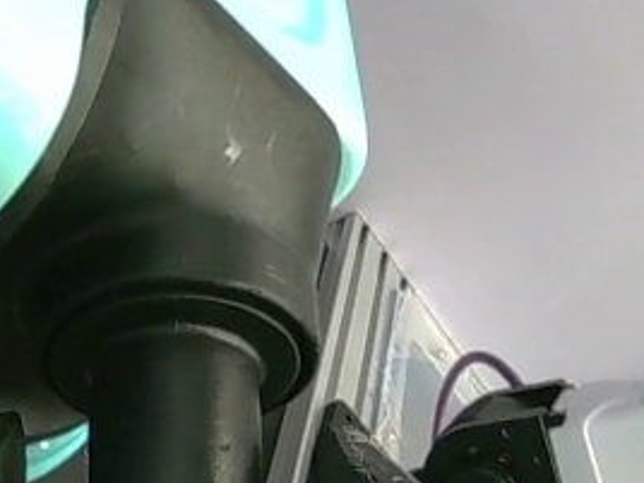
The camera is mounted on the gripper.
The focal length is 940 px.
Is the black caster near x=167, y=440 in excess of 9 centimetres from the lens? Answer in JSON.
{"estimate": true}
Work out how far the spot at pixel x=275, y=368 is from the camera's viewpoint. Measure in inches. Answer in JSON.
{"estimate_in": 4.9}
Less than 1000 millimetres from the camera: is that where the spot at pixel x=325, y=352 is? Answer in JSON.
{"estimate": true}
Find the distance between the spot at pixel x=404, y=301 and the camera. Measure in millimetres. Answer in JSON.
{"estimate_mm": 784}
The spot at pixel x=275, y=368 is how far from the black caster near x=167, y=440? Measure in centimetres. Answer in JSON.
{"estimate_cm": 2.0}
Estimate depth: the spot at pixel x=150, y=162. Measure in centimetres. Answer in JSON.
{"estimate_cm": 12.1}
